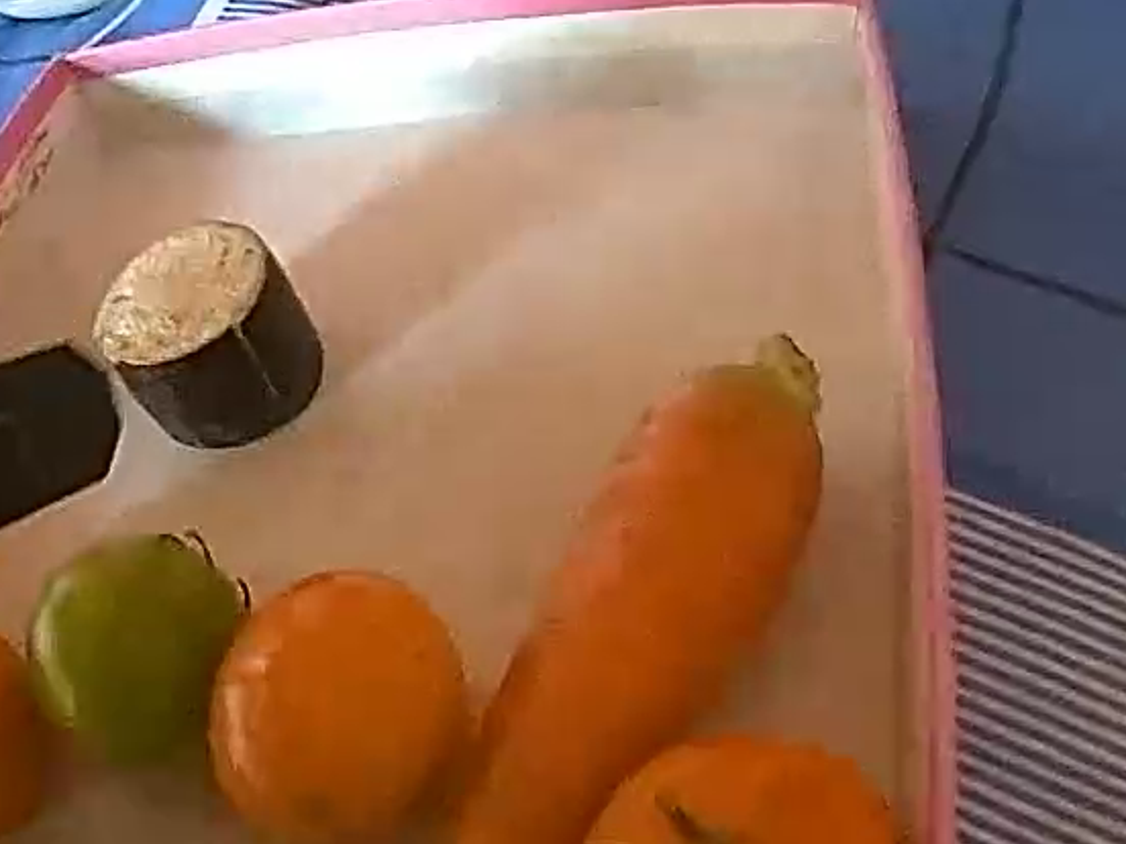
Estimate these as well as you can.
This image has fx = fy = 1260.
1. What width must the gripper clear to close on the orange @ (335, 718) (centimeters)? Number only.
3.2
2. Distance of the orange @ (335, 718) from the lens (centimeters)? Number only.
15.4
